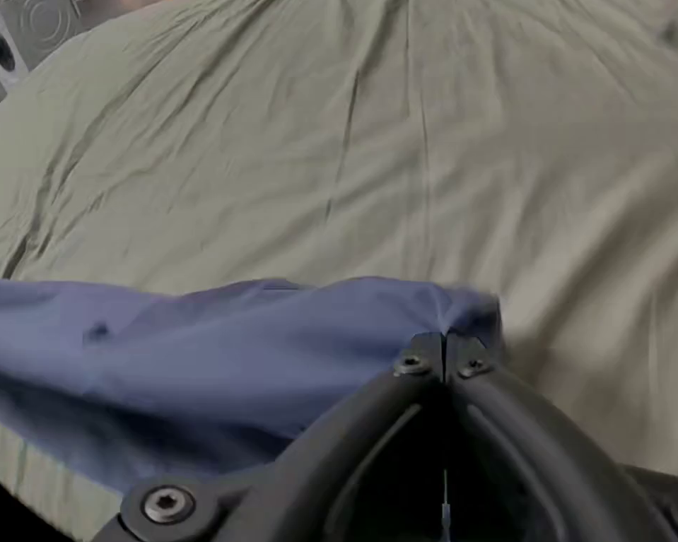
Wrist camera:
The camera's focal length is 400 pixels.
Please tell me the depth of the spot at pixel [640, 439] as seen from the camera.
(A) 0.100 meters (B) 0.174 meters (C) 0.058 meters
B

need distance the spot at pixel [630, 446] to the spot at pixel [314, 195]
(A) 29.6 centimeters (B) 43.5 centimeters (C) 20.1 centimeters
A

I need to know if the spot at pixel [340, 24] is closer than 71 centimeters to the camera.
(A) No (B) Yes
B

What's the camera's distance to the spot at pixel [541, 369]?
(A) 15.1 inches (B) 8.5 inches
B

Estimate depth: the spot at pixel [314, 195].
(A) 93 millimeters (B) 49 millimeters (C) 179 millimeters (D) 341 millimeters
D

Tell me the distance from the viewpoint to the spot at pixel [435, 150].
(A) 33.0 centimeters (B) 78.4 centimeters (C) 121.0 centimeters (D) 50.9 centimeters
A

